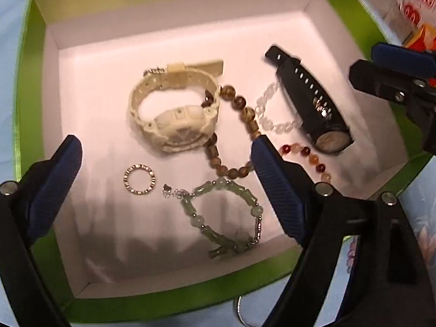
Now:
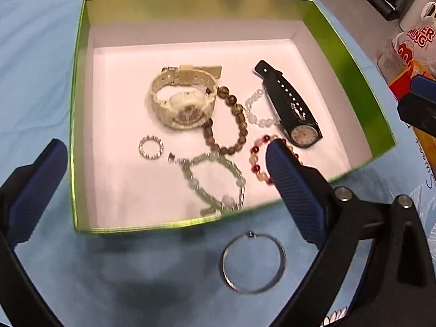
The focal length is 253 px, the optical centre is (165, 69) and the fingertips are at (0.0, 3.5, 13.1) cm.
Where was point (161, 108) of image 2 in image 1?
[146, 132]
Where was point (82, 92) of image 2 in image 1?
[39, 114]
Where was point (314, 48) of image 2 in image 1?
[334, 21]
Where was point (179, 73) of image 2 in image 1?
[167, 76]
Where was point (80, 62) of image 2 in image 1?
[30, 76]
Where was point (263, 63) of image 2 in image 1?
[275, 49]
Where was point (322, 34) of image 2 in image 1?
[343, 4]
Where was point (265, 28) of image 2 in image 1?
[272, 0]
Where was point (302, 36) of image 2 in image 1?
[317, 7]
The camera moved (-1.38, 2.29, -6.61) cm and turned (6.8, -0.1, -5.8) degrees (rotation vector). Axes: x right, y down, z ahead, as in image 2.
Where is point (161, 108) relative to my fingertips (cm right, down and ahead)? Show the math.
Match in image 1: (146, 132)
Lens distortion: small
With the camera's turn undone = (146, 132) rotated by (-6.8, 0.1, 5.8) degrees = (138, 163)
Disparity in y = 163 − 108 = 55 px
Pixels from centre = 163 − 69 = 94 px
Depth = (focal length × move down − pixels from centre × move ahead) / disparity = (253 × 2.29 − 94 × (-6.61)) / 55 = (579.37 − (-621.34)) / 55 = 1200.71 / 55 = 21.8 cm
Right of the camera = (x − centre x) × depth / focal length = (161 − 165) × 21.8 / 253 = -0.3 cm
Down from the camera = (y − centre y) × depth / focal length = (108 − 69) × 21.8 / 253 = 3.4 cm
Offset = (right, down, depth) − fingertips = (-0.3, 3.4, 21.8) − (0.0, 3.5, 13.1) = (-0.3, -0.1, 8.7) cm
Between the fingers? no
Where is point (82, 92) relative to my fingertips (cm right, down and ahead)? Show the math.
Match in image 1: (39, 114)
Lens distortion: too large to triangulate
Depth ≈ 19.7 cm
Right of the camera ≈ -6.7 cm
Down from the camera ≈ 1.9 cm
Offset = (right, down, depth) − fingertips = (-6.7, 1.9, 19.7) − (0.0, 3.5, 13.1) = (-6.7, -1.6, 6.6) cm
Between the fingers? no
